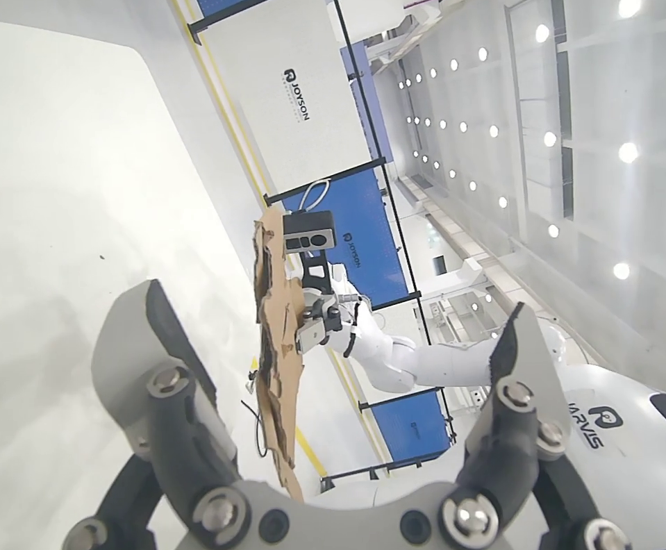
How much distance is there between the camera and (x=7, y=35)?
33.6 centimetres

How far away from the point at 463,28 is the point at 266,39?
530.8 centimetres

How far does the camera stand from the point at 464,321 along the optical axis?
650.4 centimetres

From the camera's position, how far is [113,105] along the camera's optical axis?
491 mm

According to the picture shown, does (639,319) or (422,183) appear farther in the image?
(422,183)

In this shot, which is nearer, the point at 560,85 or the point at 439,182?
the point at 560,85

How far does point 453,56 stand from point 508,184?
2831 mm

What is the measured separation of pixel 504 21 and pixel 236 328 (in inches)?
264.97

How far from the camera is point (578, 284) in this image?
5.15 metres

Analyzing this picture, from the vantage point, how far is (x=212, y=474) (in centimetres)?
6.7

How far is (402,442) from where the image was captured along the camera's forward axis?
412.7 cm

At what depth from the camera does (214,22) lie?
8.542ft

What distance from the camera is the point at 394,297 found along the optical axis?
3.56 m

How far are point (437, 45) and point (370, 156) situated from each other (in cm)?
574.6

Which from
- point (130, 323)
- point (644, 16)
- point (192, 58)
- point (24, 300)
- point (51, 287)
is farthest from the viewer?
point (644, 16)

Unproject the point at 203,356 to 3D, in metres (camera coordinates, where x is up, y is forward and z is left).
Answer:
(-0.131, 0.534, 0.208)

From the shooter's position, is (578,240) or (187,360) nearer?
(187,360)

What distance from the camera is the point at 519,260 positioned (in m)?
6.28

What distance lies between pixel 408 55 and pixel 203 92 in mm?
6298

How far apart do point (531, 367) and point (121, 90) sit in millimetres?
654

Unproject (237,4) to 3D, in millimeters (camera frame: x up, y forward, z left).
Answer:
(2040, 2541, 724)

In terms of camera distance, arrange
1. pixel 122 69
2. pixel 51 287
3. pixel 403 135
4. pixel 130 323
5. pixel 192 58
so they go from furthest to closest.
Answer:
pixel 403 135, pixel 192 58, pixel 122 69, pixel 51 287, pixel 130 323

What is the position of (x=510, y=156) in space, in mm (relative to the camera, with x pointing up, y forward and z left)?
(2131, 5846, -3177)
